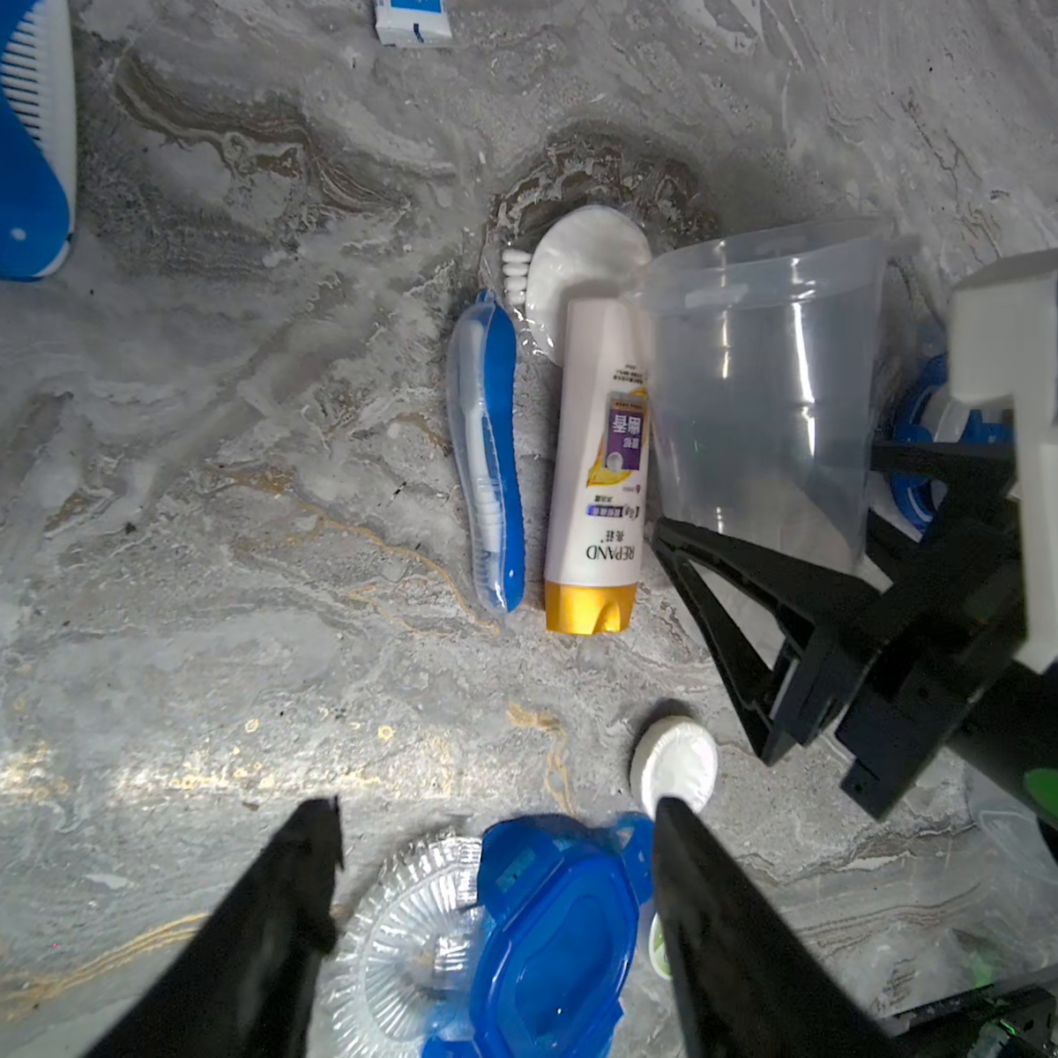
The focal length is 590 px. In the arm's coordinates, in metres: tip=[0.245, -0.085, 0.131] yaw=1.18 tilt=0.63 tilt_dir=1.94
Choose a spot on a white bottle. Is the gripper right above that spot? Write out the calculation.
White bottle: at (599, 478)
Spot straight below the gripper: (330, 642)
Gap right in the image ≈ 0.097 m
Gap up in the image ≈ 0.052 m
Image right, in the arm's axes = (cos(yaw), sin(yaw)) = (cos(1.18), sin(1.18)) = (0.381, 0.925)
Image up, in the arm's axes = (-sin(yaw), cos(yaw)) = (-0.925, 0.381)
Move = gap right * image right + gap up * image up = 0.097 * (0.381, 0.925) + 0.052 * (-0.925, 0.381) = (-0.011, 0.110) m
Target = tip + move = (0.245, -0.085) + (-0.011, 0.110) = (0.234, 0.025) m
Length of the move = sqrt((-0.011)^2 + 0.110^2) = 0.111 m
Lined up (within 0.02 m)? 0.111 >= 0.02, so no
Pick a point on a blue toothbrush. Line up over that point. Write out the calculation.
Blue toothbrush: at (493, 460)
Spot straight below the gripper: (330, 642)
Gap right in the image ≈ 0.055 m
Gap up in the image ≈ 0.057 m
Image right, in the arm's axes = (cos(yaw), sin(yaw)) = (cos(1.18), sin(1.18)) = (0.381, 0.925)
Image up, in the arm's axes = (-sin(yaw), cos(yaw)) = (-0.925, 0.381)
Move = gap right * image right + gap up * image up = 0.055 * (0.381, 0.925) + 0.057 * (-0.925, 0.381) = (-0.032, 0.073) m
Target = tip + move = (0.245, -0.085) + (-0.032, 0.073) = (0.213, -0.012) m
Length of the move = sqrt((-0.032)^2 + 0.073^2) = 0.080 m
Lined up before the move (within 0.02 m)? 0.080 >= 0.02, so no
